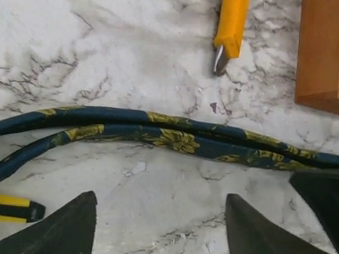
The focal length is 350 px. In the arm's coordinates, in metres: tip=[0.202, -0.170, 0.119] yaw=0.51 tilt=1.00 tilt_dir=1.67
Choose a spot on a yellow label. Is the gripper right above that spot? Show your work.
Yellow label: pixel (7, 200)
Going straight down, the gripper lands at: (82, 185)
Error right in the image ~ -0.048 m
Error up in the image ~ -0.006 m
Image right, in the arm's axes = (cos(yaw), sin(yaw)) = (cos(0.51), sin(0.51)) = (0.873, 0.488)
Image up, in the arm's axes = (-sin(yaw), cos(yaw)) = (-0.488, 0.873)
Move = error right * image right + error up * image up = -0.048 * (0.873, 0.488) + (-0.006) * (-0.488, 0.873) = (-0.039, -0.029) m
Target = tip + move = (0.202, -0.170) + (-0.039, -0.029) = (0.163, -0.199) m
Distance to move = sqrt((-0.039)**2 + (-0.029)**2) = 0.049 m
Lined up (within 0.02 m)? 0.049 >= 0.02, so no
